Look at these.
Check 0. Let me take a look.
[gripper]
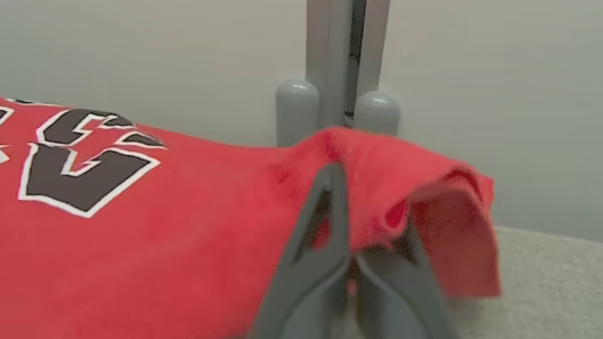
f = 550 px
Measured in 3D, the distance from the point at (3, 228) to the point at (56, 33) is 13.2 inches.
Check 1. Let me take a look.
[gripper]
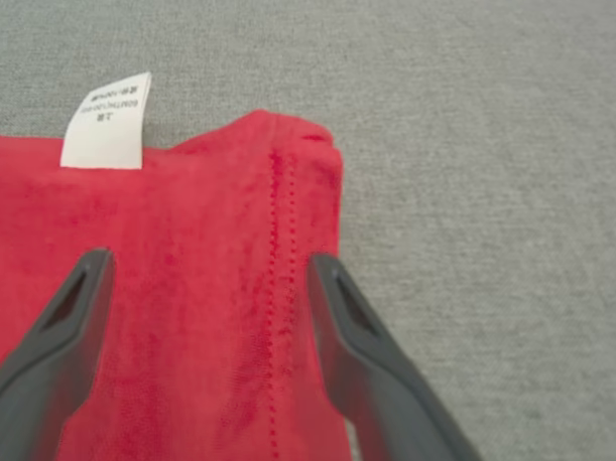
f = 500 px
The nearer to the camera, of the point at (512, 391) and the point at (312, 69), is the point at (512, 391).
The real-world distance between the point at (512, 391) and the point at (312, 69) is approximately 5.2 inches.
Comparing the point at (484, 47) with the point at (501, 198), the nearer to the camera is the point at (501, 198).
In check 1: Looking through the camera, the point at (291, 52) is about 8.0 inches away.
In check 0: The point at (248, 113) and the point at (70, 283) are 12.8 inches apart.
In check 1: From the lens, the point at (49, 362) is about 2.8 inches away.
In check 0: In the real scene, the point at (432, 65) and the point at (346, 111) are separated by 3.6 inches, point to point.
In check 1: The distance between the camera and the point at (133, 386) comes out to 4.4 inches.
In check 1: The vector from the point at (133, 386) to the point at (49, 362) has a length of 1.7 inches.
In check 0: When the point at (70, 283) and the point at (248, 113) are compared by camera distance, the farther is the point at (248, 113).
